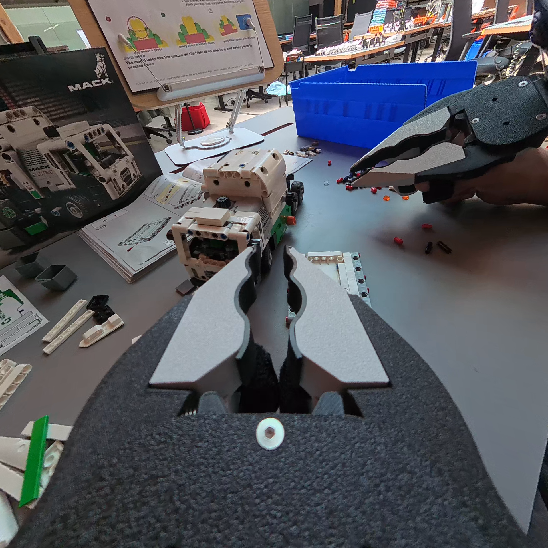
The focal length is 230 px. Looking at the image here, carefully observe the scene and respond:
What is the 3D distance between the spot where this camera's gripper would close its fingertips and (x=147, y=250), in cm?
21.0

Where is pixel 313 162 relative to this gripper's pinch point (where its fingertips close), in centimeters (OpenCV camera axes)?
(7.5, -19.9, 28.7)

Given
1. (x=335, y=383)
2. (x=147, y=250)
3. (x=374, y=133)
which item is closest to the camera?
(x=335, y=383)

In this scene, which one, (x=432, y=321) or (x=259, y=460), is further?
(x=432, y=321)

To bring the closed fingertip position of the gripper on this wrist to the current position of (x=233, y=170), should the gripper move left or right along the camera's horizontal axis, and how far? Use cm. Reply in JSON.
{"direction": "left", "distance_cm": 3.6}

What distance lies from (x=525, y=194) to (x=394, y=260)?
161mm

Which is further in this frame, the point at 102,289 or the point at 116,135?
the point at 116,135

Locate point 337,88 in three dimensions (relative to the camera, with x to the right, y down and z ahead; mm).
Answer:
(117, -339, 420)

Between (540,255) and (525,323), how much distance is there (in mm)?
95

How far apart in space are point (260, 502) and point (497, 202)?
0.37m

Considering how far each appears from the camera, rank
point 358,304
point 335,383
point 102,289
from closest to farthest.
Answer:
point 335,383 < point 358,304 < point 102,289

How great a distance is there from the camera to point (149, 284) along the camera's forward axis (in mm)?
257

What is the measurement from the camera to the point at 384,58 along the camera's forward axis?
9.590 feet

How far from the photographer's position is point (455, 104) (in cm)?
22.7

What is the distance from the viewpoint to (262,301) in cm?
22.3

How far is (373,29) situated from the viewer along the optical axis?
3.48 meters

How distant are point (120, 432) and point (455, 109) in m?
0.34

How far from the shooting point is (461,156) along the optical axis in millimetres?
211

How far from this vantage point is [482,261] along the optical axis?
226mm

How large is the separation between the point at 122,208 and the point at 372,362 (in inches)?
17.33

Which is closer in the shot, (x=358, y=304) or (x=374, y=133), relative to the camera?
(x=358, y=304)

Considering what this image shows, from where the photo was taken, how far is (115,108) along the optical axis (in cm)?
33.2

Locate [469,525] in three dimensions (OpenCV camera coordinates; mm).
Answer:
(33, 42, 38)

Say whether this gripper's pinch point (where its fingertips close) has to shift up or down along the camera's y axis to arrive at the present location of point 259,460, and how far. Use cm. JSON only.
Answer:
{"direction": "down", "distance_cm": 5.1}

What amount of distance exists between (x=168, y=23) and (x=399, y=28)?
14.033 ft

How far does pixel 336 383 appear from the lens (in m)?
0.06

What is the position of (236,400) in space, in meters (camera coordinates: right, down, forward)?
(-0.025, 0.086, 0.156)
